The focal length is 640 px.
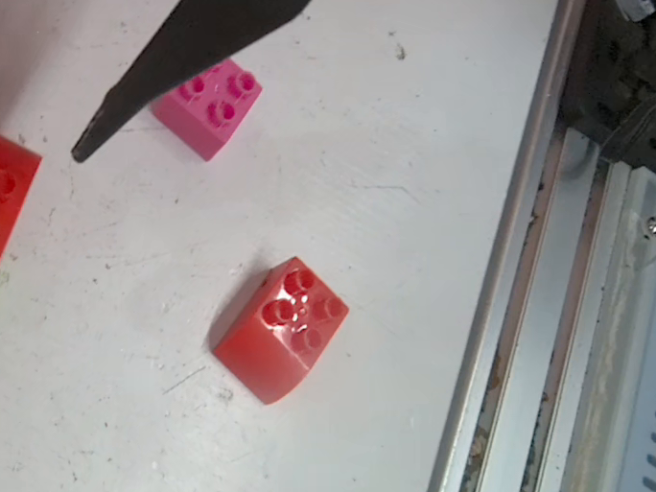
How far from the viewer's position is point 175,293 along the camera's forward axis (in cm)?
26.2

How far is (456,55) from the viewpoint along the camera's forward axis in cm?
38.2

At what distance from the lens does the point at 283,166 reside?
307mm

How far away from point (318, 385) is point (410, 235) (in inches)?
3.35

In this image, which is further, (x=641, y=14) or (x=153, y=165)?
(x=641, y=14)

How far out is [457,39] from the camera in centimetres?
38.5

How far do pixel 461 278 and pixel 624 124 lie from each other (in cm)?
12.6

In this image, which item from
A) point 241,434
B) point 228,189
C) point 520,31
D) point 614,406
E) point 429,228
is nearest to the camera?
point 241,434

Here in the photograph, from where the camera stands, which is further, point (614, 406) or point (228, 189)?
point (614, 406)

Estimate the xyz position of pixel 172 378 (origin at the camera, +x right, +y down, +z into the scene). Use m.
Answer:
(-0.060, 0.049, 0.252)

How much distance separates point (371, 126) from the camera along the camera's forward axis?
0.341 m

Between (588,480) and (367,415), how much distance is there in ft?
0.383

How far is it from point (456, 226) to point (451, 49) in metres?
0.089

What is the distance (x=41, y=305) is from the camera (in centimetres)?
22.9

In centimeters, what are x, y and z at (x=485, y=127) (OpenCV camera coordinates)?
(7.0, -5.3, 38.0)

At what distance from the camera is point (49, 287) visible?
232mm

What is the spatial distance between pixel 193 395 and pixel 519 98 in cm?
23.6

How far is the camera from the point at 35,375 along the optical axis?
22.1 cm

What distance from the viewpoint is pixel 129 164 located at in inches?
10.45

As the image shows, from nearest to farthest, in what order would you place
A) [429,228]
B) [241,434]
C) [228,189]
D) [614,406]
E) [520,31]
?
[241,434]
[228,189]
[429,228]
[614,406]
[520,31]

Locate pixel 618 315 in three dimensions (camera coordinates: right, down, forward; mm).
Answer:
(133, 35, 389)

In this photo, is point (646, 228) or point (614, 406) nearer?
point (614, 406)

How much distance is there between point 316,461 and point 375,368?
4.9 centimetres
